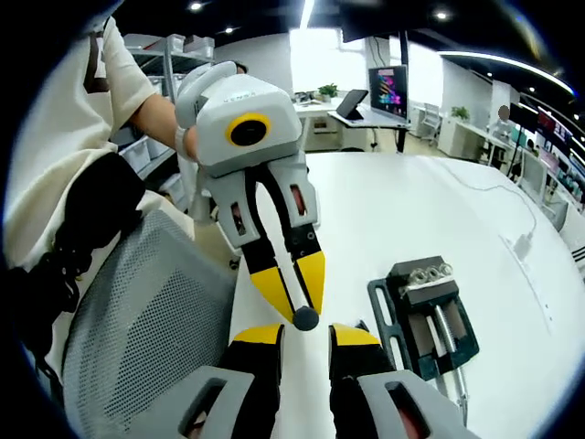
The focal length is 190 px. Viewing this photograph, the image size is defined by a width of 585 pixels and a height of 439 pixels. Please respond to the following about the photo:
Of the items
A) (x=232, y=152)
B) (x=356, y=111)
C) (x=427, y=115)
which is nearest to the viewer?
(x=232, y=152)

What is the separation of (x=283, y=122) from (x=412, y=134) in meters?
4.673

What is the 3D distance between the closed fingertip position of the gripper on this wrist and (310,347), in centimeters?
9.6

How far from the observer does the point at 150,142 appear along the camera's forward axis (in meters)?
1.130

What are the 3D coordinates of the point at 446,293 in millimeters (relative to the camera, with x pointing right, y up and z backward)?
(171, -73, -174)

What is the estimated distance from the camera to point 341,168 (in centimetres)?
52.5

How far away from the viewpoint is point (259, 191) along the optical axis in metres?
0.461

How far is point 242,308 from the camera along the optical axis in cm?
23.6

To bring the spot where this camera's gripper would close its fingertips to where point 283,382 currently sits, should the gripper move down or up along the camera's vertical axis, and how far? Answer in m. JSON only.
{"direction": "down", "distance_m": 0.100}

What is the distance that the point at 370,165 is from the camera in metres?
0.535

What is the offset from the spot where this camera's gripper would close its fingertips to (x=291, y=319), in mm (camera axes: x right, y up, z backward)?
(-12, -1, -4)

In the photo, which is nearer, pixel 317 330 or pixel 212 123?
pixel 212 123

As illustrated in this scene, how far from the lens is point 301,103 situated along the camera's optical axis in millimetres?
2369

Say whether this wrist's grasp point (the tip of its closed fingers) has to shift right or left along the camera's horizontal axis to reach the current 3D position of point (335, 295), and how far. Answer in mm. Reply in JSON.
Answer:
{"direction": "right", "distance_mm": 39}

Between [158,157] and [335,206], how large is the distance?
5.390 feet

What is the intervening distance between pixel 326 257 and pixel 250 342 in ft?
0.718

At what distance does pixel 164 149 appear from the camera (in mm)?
1319

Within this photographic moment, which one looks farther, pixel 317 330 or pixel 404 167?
pixel 404 167

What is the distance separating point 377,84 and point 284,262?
0.913 meters

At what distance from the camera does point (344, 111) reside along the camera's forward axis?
2.293ft

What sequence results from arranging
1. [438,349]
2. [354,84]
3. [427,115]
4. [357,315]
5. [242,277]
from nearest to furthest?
[438,349]
[357,315]
[242,277]
[427,115]
[354,84]

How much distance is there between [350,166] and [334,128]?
344.2 cm

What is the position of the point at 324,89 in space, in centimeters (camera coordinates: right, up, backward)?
(35.4, 226.0, -245.3)

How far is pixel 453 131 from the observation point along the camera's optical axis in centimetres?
223.1

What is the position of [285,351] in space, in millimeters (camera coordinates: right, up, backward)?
(-18, -136, -190)

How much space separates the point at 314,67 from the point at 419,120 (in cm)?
241.5

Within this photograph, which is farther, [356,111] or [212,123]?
[356,111]
